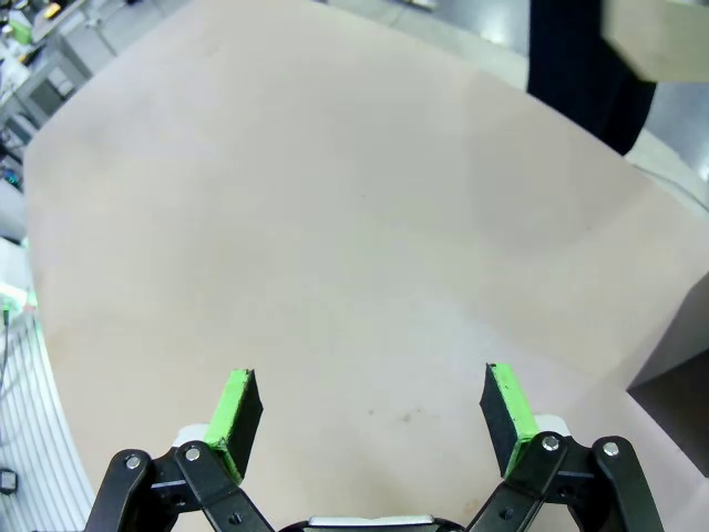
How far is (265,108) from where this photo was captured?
0.453 m

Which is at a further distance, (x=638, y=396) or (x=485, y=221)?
(x=485, y=221)

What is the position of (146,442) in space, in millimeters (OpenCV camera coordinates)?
(-187, 151, 309)

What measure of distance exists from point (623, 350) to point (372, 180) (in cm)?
26.1

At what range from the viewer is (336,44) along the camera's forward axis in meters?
0.480

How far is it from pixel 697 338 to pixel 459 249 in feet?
0.642

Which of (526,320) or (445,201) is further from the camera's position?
(445,201)

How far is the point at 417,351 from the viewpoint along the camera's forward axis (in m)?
0.292

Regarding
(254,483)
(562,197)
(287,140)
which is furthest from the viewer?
(287,140)

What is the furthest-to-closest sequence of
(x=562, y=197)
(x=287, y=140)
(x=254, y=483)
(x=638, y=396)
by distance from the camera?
(x=287, y=140)
(x=562, y=197)
(x=254, y=483)
(x=638, y=396)

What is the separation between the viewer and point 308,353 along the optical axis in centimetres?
31.2

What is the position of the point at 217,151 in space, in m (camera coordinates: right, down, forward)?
(-0.160, -0.145, 0.439)

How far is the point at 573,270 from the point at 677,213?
133 mm

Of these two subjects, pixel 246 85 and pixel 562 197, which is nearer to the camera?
pixel 562 197

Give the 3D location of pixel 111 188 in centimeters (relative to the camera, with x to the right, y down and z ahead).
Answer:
(-32.9, -11.7, 46.9)

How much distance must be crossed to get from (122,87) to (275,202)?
498 millimetres

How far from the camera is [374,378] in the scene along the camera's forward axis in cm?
29.1

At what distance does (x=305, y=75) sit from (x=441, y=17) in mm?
1725

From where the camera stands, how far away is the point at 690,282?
0.255 metres

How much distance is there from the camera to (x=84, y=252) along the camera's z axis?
0.432m

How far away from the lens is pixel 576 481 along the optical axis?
81mm

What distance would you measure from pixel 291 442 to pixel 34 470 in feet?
1.857

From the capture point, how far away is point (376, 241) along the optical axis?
339mm
